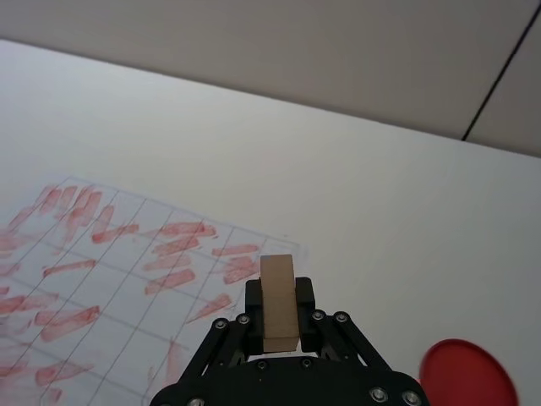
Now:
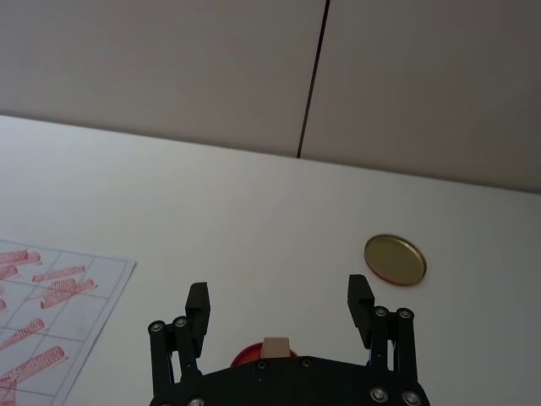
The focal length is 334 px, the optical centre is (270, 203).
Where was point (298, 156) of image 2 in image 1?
[465, 138]
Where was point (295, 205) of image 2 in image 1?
[470, 199]
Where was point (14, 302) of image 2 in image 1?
[201, 274]
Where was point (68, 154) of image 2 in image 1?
[225, 128]
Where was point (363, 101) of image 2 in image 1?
out of view
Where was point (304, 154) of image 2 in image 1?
[473, 136]
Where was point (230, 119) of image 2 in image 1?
[392, 97]
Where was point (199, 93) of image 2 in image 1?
[364, 67]
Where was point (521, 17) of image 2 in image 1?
out of view
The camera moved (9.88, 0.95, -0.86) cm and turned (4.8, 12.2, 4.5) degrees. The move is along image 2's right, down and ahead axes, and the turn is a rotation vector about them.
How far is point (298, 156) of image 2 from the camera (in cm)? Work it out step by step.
Match in image 1: (465, 138)
Lens distortion: small
Corrected for the turn = (465, 138) rotated by (-4.8, -12.2, -4.5) degrees = (373, 160)
Shift in x = 373 - 298 = 75 px
Pixels from centre = 373 - 270 = 103 px
Depth = (focal length * move right - pixels from centre * move ahead) / shift = (334 * 9.88 - 103 * (-0.86)) / 75 = (3299.92 - (-88.58)) / 75 = 3388.5 / 75 = 45.2 cm
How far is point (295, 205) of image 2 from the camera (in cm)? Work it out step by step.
Match in image 1: (470, 199)
Lens distortion: small
Corrected for the turn = (470, 199) rotated by (-4.8, -12.2, -4.5) degrees = (383, 215)
Shift in x = 383 - 295 = 88 px
Pixels from centre = 383 - 270 = 113 px
Depth = (focal length * move right - pixels from centre * move ahead) / shift = (334 * 9.88 - 113 * (-0.86)) / 88 = (3299.92 - (-97.18)) / 88 = 3397.1 / 88 = 38.6 cm
